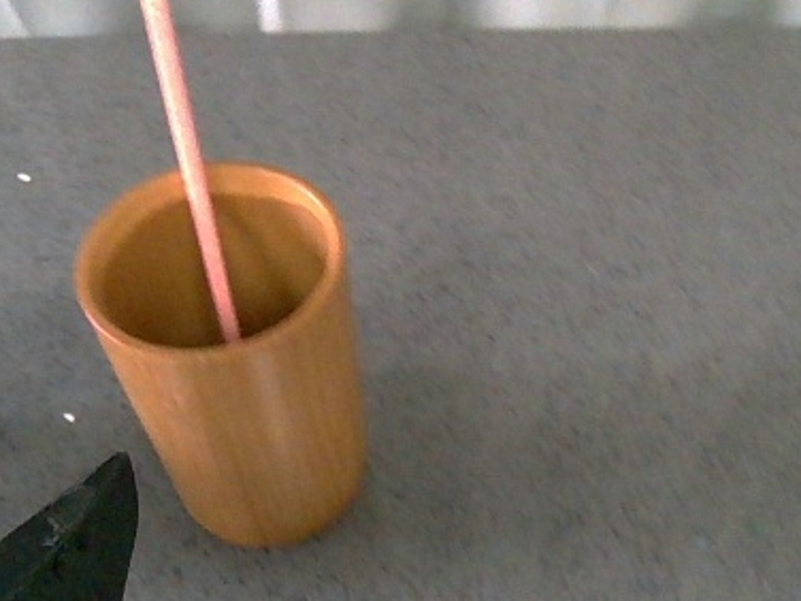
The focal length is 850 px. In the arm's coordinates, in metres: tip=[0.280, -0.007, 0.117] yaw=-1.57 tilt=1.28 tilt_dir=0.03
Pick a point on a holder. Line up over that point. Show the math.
Holder: at (233, 371)
Going straight down, the gripper lands: below the image
Error right in the image ≈ -0.060 m
Error up in the image ≈ 0.092 m
Image right, in the arm's axes = (cos(yaw), sin(yaw)) = (cos(-1.57), sin(-1.57)) = (0.001, -1.000)
Image up, in the arm's axes = (-sin(yaw), cos(yaw)) = (1.000, 0.001)
Move = error right · image right + error up · image up = -0.060 · (0.001, -1.000) + 0.092 · (1.000, 0.001) = (0.092, 0.060) m
Goal = tip + move = (0.280, -0.007) + (0.092, 0.060) = (0.372, 0.053) m
Distance to move = √(0.092² + 0.060²) = 0.110 m
Lined up to begin with (within 0.02 m)? 0.110 ≥ 0.02, so no
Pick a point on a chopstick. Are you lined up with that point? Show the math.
Chopstick: at (173, 88)
Going straight down, the gripper lands: below the image
Error right in the image ≈ -0.083 m
Error up in the image ≈ 0.172 m
Image right, in the arm's axes = (cos(yaw), sin(yaw)) = (cos(-1.57), sin(-1.57)) = (0.001, -1.000)
Image up, in the arm's axes = (-sin(yaw), cos(yaw)) = (1.000, 0.001)
Move = error right · image right + error up · image up = -0.083 · (0.001, -1.000) + 0.172 · (1.000, 0.001) = (0.172, 0.083) m
Goal = tip + move = (0.280, -0.007) + (0.172, 0.083) = (0.452, 0.076) m
Distance to move = √(0.172² + 0.083²) = 0.191 m
Lined up (within 0.02 m)? 0.191 ≥ 0.02, so no
